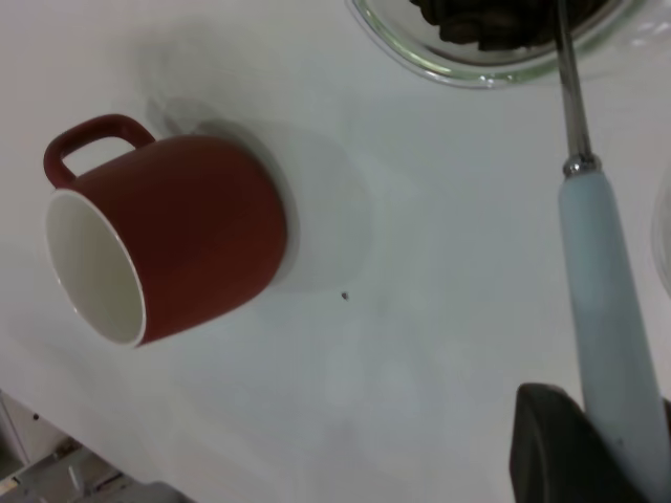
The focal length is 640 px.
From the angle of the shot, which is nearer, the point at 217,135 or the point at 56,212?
the point at 56,212

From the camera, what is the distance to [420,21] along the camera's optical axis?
0.16m

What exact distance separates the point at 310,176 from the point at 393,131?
2.19 inches

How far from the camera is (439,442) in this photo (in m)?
0.32

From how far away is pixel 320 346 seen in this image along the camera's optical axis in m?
0.35

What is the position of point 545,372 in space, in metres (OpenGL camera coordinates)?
(0.086, -0.046, -0.259)

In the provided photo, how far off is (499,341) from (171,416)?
32.2cm

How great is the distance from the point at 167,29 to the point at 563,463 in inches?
11.86

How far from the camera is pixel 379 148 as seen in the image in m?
0.27

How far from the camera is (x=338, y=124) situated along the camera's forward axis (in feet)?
0.91

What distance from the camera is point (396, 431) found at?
0.33 metres

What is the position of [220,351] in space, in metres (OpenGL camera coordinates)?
(-0.072, -0.061, -0.418)

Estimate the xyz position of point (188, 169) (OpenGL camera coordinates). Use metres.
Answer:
(-0.065, 0.041, -0.291)

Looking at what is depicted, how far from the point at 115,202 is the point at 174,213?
2.4 cm

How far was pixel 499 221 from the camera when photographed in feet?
0.81

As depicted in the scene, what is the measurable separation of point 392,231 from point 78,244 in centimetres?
15.3

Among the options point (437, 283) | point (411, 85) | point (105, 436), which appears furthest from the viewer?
point (105, 436)

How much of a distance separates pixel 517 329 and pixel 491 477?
85 millimetres

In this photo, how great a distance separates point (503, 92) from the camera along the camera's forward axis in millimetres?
225

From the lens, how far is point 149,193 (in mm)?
275

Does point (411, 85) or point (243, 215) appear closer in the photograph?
point (411, 85)

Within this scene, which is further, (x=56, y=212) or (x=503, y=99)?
(x=56, y=212)

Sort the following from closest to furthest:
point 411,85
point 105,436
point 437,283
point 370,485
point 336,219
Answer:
point 411,85
point 437,283
point 336,219
point 370,485
point 105,436
